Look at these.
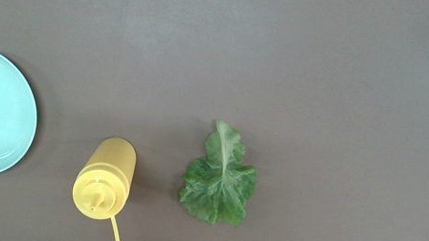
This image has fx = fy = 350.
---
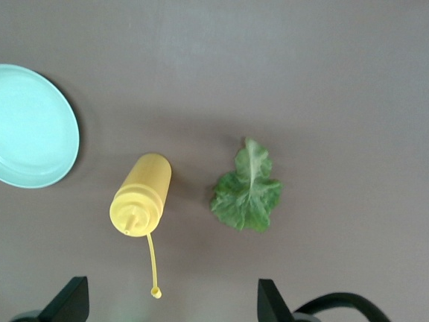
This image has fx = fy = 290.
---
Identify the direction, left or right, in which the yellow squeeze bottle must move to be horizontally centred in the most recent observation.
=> right
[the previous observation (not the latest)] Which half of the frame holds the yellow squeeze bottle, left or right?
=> left
